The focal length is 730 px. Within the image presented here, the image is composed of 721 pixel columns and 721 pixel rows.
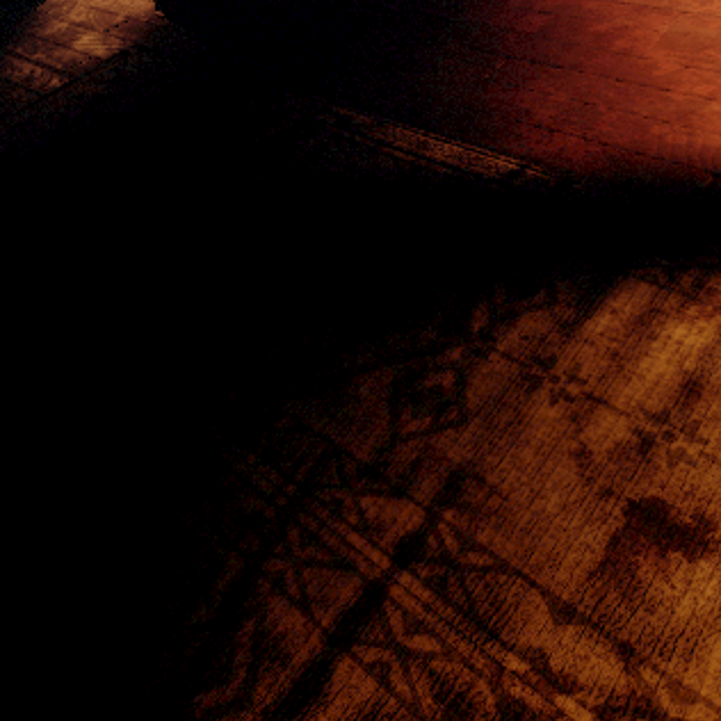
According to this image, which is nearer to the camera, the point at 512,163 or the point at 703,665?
the point at 703,665

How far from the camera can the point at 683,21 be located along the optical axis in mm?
3675

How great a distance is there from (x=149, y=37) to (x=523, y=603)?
415cm

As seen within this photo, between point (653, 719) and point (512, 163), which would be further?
point (512, 163)

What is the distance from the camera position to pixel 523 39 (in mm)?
3795

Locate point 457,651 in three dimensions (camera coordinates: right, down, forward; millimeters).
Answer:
(226, 689, 1988)

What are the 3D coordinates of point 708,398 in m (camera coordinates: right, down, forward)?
(1.02, 0.08, 2.31)

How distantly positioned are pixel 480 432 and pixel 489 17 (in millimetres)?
2778

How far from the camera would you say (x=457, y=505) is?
2212mm

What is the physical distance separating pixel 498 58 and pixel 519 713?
9.95 feet

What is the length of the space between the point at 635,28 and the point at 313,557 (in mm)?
3165

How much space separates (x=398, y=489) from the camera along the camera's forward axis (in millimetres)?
2264

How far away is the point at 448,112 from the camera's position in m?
3.47

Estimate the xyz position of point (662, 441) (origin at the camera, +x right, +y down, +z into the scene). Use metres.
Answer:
(0.85, 0.20, 2.25)

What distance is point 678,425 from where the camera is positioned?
2.27 m

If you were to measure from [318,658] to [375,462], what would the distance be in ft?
1.84

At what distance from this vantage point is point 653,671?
75.4 inches

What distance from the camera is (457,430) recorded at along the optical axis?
2.36 m

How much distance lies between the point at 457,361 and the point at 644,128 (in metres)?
1.53

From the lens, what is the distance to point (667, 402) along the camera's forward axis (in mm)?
2322
